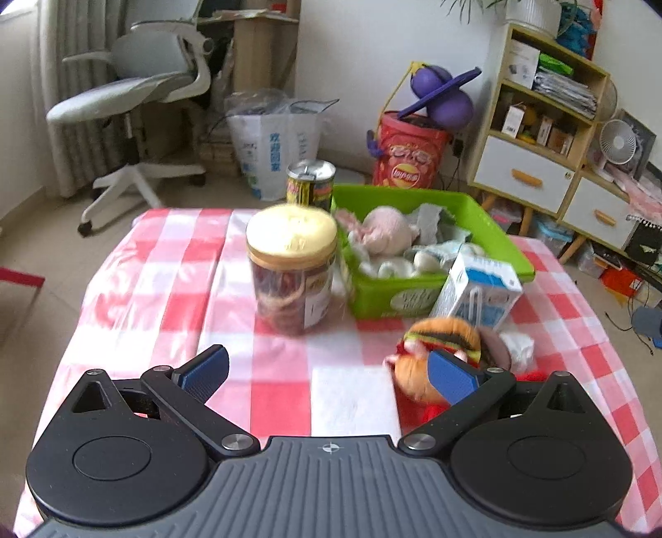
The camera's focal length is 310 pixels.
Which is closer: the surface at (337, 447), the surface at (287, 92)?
The surface at (337, 447)

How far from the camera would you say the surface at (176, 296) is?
Around 33.4 cm

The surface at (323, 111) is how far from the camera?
Around 101.9 cm

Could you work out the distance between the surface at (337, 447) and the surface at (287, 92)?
Around 148.1 cm

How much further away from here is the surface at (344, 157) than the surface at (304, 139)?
Around 29.7 cm

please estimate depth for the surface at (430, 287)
Around 30.1 cm

